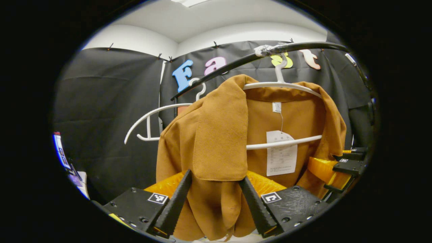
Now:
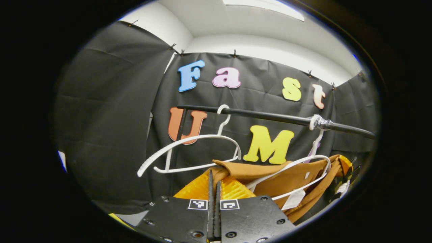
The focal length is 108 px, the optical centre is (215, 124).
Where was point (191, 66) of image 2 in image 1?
[182, 68]
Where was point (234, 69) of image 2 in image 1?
[220, 57]
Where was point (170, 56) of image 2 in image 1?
[161, 65]
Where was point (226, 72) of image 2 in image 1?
[214, 62]
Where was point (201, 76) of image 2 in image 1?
[193, 72]
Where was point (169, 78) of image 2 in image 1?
[167, 84]
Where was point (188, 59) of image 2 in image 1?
[178, 63]
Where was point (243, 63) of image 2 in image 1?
[226, 50]
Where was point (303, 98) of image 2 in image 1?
[296, 63]
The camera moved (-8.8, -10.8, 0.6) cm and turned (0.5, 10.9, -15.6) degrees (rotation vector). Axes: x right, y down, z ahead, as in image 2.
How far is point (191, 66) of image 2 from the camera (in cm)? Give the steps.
Same point in image 1: (182, 68)
Lens distortion: too large to triangulate
Depth by eye ≈ 78.1 cm
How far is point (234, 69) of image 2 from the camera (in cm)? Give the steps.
Same point in image 1: (220, 57)
Lens distortion: too large to triangulate
Depth by eye ≈ 73.9 cm
